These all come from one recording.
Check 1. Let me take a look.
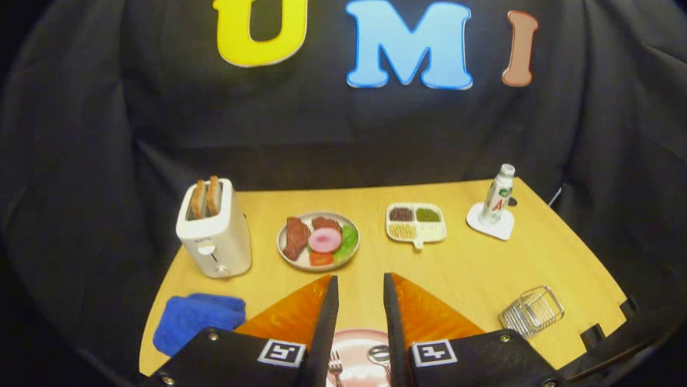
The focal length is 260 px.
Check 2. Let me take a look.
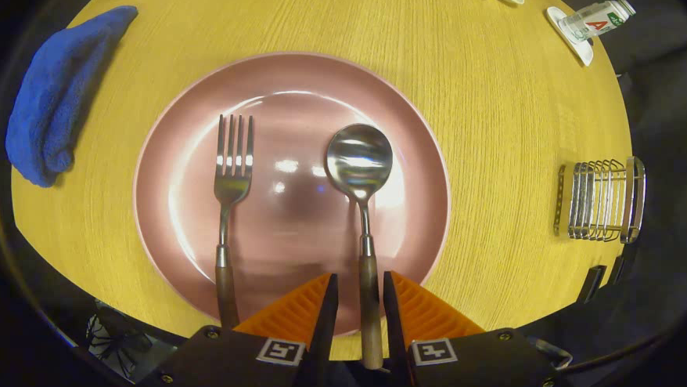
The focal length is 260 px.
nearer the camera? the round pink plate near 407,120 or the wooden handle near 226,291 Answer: the wooden handle
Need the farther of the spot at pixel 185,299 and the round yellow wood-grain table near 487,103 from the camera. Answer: the round yellow wood-grain table near 487,103
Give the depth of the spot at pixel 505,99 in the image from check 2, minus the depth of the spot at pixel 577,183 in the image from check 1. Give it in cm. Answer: -51.5 cm
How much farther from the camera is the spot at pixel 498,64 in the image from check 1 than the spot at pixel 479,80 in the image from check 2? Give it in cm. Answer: 37.3 cm
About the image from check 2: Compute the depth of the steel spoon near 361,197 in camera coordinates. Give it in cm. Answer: 17.5 cm
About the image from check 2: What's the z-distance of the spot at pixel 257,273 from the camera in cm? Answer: 17.0 cm
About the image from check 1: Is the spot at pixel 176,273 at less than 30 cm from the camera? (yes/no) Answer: no
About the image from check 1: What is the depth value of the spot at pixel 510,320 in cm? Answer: 37.7 cm
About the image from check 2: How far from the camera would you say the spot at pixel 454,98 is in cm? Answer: 20.9 cm
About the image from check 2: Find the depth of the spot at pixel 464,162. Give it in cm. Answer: 21.1 cm
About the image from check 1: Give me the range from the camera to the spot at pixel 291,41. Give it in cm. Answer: 55.7 cm
